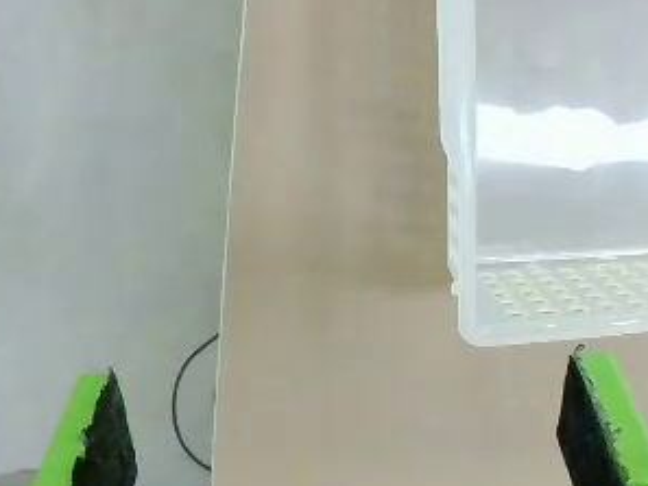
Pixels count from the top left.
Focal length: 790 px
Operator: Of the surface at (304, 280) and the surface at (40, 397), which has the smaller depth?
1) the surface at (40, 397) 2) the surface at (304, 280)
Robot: 2
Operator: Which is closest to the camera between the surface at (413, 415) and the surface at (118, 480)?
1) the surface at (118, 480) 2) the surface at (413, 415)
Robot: 1
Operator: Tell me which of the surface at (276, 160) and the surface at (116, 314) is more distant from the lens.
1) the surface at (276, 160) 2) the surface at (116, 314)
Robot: 2
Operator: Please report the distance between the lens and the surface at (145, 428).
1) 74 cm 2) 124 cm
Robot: 2
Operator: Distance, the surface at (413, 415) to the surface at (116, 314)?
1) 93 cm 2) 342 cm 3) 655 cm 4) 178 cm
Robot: 1
